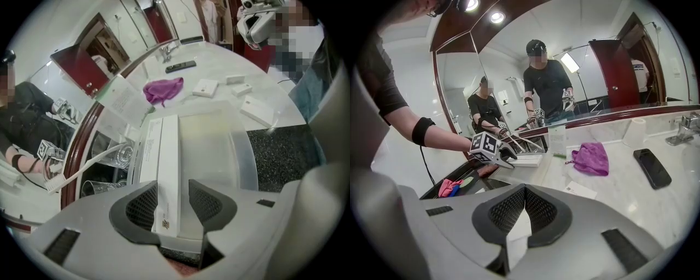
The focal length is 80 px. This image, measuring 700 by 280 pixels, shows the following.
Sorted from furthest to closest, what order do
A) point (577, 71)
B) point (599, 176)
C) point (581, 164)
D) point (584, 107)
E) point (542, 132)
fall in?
point (584, 107) → point (577, 71) → point (542, 132) → point (581, 164) → point (599, 176)

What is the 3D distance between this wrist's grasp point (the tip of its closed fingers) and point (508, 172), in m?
0.258

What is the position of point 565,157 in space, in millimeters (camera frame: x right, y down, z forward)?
(175, 72, 337)

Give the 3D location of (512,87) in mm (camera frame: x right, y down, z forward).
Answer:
(-216, -840, 1144)

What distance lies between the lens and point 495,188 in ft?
1.087

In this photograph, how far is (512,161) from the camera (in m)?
0.390

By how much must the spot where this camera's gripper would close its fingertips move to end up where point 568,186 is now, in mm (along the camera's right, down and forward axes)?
(133, 79, 102)

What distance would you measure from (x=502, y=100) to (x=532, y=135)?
0.691 m

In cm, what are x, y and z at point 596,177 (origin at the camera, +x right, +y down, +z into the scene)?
(21.9, 11.2, 19.7)

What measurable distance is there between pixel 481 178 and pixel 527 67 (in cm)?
209.2

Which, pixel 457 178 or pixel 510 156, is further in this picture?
pixel 457 178

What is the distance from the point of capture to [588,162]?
23.5cm

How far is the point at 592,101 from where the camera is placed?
1.676 m

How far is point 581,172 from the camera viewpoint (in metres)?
0.242

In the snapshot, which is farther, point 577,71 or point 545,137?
point 577,71

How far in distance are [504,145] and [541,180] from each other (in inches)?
8.06

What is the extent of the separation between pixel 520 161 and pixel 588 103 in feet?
7.818

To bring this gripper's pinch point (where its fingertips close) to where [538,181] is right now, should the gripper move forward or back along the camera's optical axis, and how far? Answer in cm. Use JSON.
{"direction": "forward", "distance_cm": 15.2}

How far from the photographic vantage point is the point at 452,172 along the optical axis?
1.457 ft

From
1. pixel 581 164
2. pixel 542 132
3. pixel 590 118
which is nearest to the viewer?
pixel 581 164

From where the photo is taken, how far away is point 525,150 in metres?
0.503

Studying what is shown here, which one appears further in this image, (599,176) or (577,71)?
(577,71)

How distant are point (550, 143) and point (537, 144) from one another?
0.082 metres

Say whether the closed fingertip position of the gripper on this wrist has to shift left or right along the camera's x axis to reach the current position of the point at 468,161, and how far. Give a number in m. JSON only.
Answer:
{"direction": "left", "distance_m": 0.436}

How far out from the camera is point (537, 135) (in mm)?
468

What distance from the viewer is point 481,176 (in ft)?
1.459

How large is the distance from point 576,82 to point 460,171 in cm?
252.3
